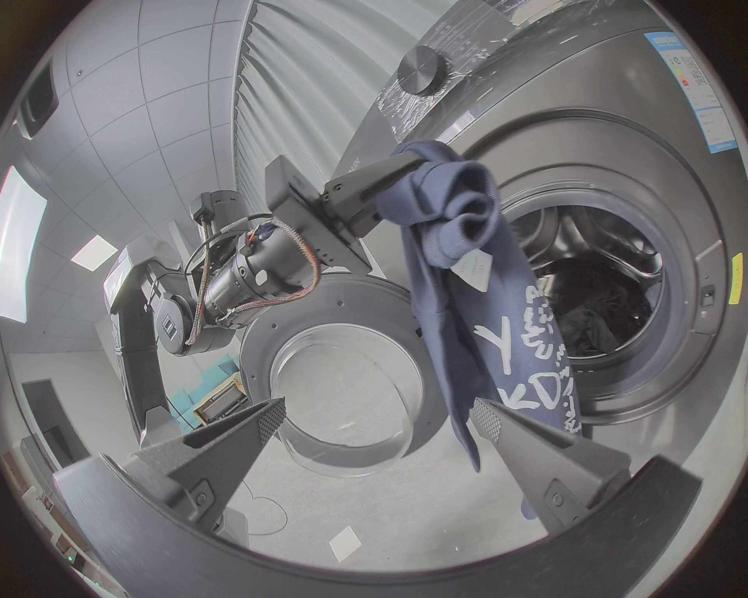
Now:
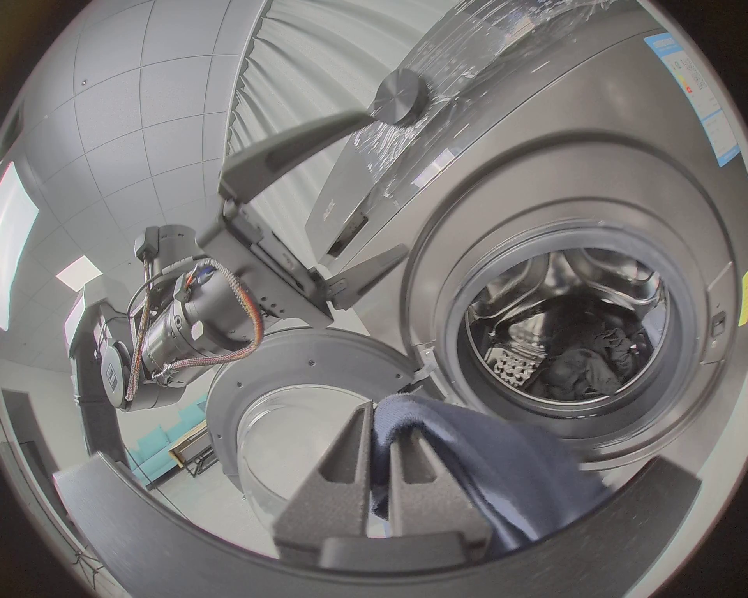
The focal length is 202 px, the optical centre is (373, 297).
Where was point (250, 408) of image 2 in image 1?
[283, 347]
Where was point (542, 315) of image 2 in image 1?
[552, 277]
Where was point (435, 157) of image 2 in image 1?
[455, 120]
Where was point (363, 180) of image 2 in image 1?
[387, 141]
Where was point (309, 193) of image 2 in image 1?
[325, 153]
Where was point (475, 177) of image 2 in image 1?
[489, 139]
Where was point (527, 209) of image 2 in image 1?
[533, 169]
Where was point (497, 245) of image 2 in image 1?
[507, 198]
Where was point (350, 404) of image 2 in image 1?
[373, 341]
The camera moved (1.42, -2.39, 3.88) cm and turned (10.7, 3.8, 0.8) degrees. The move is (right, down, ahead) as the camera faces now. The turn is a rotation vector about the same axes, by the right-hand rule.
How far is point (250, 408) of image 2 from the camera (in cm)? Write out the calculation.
Match in image 1: (283, 347)
Lens distortion: too large to triangulate
Estimated depth ≈ 27.2 cm
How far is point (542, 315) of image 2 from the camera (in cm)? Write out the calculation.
Match in image 1: (552, 277)
Lens distortion: too large to triangulate
Estimated depth ≈ 41.7 cm
